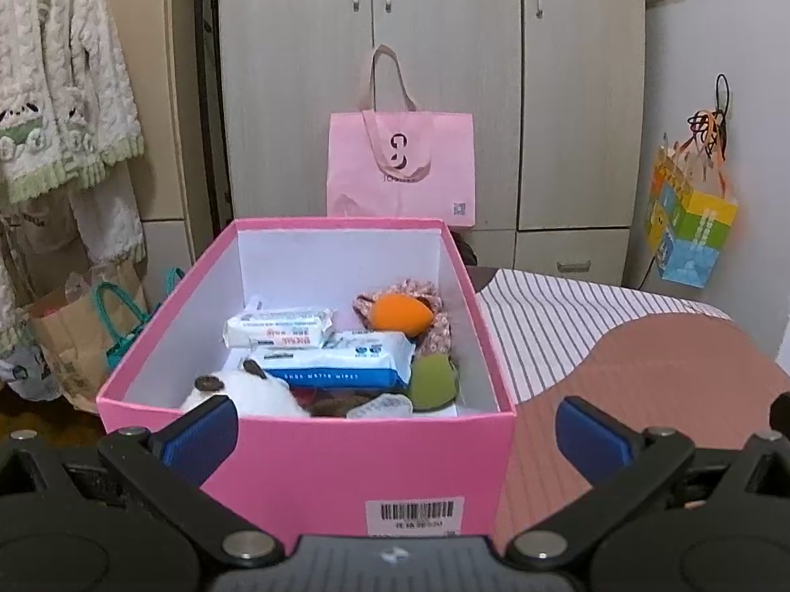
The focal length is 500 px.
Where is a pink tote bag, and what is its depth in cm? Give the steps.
Position in the image: (410, 166)
Endpoints: (329, 131), (473, 139)
Apparent span = sqrt((473 - 329)**2 + (139 - 131)**2) = 144 px
True span ~ 30.9 cm
Distance = focal length * true span / apparent span = 500 * 30.9 / 144 = 107.3 cm
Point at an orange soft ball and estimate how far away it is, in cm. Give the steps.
Position in the image: (403, 313)
Endpoints: (371, 308), (433, 321)
Apparent span = sqrt((433 - 371)**2 + (321 - 308)**2) = 63 px
True span ~ 5.1 cm
Distance = focal length * true span / apparent span = 500 * 5.1 / 63 = 40.5 cm
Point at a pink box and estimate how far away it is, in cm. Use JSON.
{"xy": [295, 476], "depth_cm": 22.0}
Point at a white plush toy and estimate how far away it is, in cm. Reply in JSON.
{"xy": [258, 395], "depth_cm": 28.1}
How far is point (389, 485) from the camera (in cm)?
22.3
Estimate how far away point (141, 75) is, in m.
1.084
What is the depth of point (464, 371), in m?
0.333
